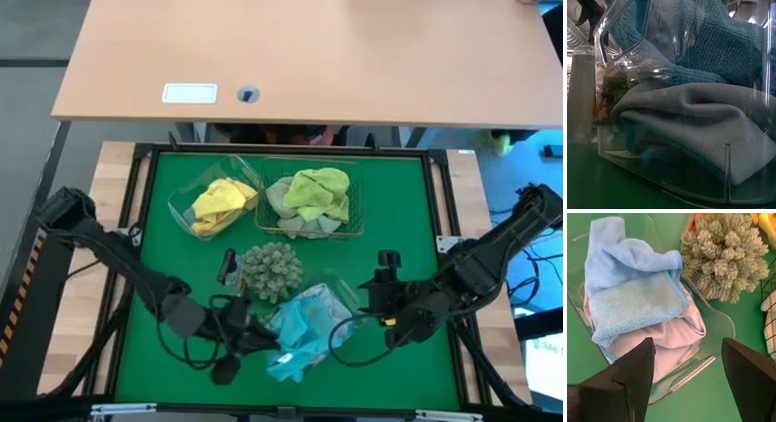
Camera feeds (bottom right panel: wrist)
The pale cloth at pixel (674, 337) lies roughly 17.6 centimetres from the fingertips.
